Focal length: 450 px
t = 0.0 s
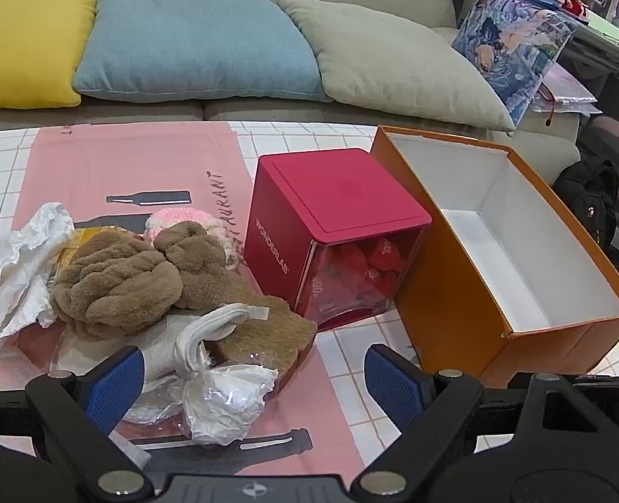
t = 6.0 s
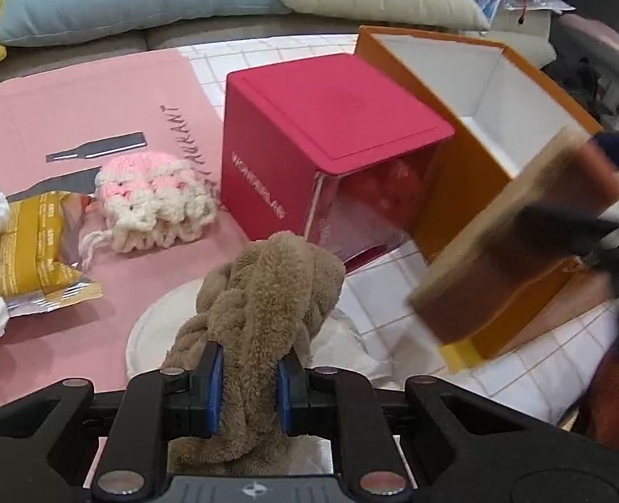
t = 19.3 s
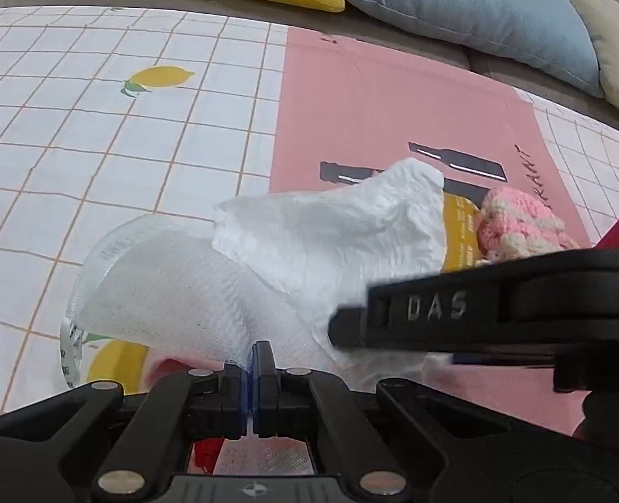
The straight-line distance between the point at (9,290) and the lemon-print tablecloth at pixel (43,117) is 16 centimeters.
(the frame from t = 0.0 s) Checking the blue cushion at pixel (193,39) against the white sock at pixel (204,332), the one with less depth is the white sock.
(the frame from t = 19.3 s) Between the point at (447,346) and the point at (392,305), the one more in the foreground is the point at (447,346).
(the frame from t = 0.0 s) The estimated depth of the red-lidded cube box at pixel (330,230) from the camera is 33 centimeters.
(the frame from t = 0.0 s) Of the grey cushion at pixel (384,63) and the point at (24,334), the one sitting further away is the grey cushion at pixel (384,63).
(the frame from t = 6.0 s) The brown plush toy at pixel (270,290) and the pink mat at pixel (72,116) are 39 centimeters apart.
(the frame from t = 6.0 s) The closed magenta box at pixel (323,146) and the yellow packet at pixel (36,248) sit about 19 centimeters from each other.
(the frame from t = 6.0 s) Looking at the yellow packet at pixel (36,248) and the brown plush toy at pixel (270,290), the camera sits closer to the brown plush toy.
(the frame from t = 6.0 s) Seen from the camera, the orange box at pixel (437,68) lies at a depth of 46 centimeters.
